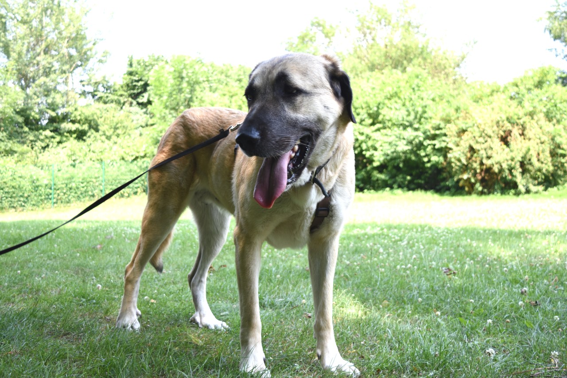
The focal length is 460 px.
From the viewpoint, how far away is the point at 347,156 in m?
2.95

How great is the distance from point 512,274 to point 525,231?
352cm

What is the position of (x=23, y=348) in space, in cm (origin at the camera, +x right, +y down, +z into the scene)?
(-160, 99, 282)

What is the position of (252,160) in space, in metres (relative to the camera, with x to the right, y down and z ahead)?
(-0.19, -0.18, 2.84)

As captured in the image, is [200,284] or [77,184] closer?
[200,284]

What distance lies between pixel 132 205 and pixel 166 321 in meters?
15.3

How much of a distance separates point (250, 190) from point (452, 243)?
509 cm

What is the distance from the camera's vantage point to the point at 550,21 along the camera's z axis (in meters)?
36.9

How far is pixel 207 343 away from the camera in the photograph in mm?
3191

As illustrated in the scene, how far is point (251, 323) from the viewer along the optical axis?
2766 mm

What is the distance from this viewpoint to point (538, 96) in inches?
723

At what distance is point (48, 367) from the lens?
8.27 feet

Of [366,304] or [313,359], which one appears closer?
[313,359]

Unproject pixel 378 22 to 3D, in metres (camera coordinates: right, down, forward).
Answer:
(8.65, -15.11, 41.62)

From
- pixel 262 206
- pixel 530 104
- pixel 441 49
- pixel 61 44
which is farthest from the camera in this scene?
pixel 441 49

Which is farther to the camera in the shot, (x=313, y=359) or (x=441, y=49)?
(x=441, y=49)

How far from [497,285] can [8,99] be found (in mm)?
30266

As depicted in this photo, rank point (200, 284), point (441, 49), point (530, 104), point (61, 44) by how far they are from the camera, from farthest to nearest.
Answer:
point (441, 49) > point (61, 44) > point (530, 104) > point (200, 284)

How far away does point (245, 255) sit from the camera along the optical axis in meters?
2.79

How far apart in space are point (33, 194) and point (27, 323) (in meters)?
18.8

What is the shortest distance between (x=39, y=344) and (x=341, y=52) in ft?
140

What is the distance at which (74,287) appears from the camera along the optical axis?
4535mm

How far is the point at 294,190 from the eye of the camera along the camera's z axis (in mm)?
2705
